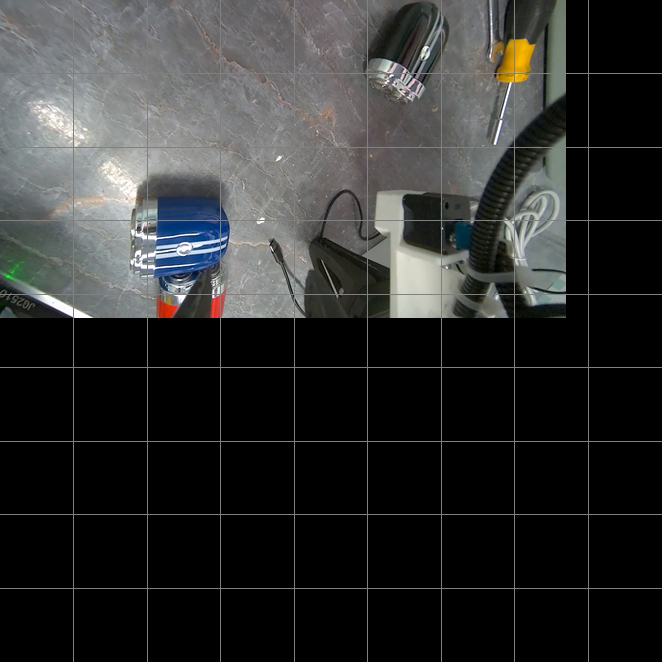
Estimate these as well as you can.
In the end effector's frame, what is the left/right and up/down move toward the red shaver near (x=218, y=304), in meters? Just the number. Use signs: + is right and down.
(-0.032, 0.112)
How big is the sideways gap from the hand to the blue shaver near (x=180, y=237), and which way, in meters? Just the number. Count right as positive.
-0.053
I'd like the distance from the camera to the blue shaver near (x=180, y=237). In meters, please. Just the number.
0.169
